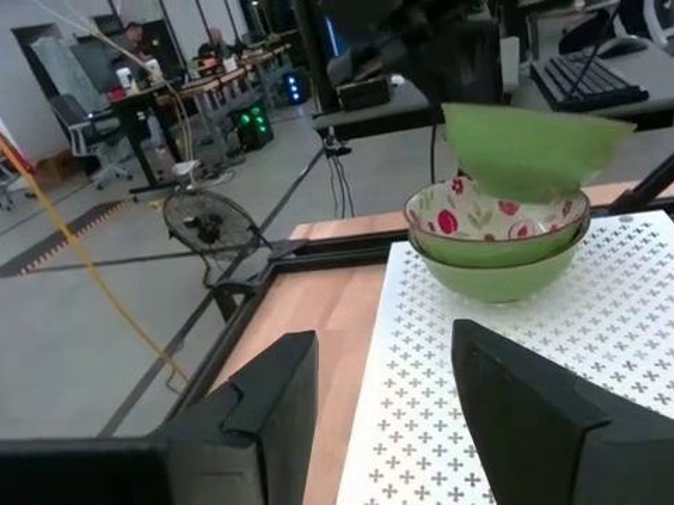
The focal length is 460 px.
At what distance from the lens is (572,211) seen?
302 millimetres

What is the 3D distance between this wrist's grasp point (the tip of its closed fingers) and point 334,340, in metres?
0.486

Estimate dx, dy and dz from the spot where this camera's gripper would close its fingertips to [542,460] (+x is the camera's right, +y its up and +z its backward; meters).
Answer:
(0.020, -0.011, 0.042)

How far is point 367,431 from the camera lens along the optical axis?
260mm

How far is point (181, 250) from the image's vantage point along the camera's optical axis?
3256 millimetres

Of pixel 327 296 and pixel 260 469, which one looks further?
pixel 327 296

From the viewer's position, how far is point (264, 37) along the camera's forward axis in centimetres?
565.2

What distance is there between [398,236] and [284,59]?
18.987 feet

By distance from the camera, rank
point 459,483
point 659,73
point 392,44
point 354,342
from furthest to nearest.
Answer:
point 659,73 > point 354,342 > point 392,44 > point 459,483

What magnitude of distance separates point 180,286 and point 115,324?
0.415 metres

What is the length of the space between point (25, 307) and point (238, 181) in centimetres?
204.4

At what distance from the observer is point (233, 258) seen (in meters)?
2.768

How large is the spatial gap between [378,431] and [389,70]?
9.99 inches

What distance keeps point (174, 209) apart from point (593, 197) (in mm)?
2346

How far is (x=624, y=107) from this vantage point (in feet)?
2.769

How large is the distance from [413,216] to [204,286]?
252.4cm

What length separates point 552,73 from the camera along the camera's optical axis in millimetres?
1074

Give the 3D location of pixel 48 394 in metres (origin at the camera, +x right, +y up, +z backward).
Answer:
(-1.385, -0.685, -2.155)

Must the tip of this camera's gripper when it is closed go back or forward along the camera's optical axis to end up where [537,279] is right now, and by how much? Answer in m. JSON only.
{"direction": "forward", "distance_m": 0.176}

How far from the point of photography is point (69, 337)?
258.8cm

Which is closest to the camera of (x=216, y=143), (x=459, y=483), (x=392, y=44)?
(x=459, y=483)

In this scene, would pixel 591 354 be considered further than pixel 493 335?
Yes

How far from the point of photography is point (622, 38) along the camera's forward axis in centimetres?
120.1

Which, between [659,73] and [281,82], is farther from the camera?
[281,82]

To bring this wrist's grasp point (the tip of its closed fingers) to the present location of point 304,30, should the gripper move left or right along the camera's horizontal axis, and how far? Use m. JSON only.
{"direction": "left", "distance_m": 0.081}

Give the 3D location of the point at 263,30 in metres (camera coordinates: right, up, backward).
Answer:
(-0.912, 2.748, -5.619)

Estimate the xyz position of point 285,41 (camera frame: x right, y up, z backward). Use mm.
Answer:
(-649, 2670, -5753)
